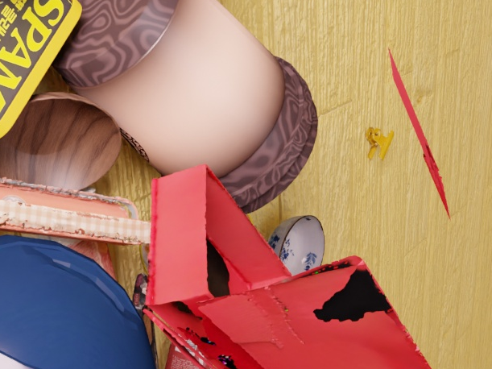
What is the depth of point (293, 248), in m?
0.969
